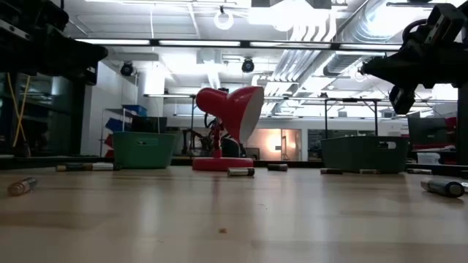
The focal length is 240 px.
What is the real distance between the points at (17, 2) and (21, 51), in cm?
13.8
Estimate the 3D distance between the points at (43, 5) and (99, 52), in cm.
10.9
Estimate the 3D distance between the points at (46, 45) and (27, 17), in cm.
6.2
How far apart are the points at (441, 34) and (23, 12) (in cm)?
59.1
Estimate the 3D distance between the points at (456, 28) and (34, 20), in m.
0.59
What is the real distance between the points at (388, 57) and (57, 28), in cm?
54.8
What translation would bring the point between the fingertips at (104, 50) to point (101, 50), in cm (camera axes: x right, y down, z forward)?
-0.3, 0.2, -0.5
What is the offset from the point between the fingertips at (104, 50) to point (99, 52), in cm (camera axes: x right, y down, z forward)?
-0.5, 0.4, -0.5
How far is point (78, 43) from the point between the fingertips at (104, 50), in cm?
3.5
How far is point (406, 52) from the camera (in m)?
0.39
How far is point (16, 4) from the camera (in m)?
0.38
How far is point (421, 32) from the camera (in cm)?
40.9
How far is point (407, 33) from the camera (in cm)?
42.6
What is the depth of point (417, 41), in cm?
41.4
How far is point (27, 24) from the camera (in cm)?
34.1
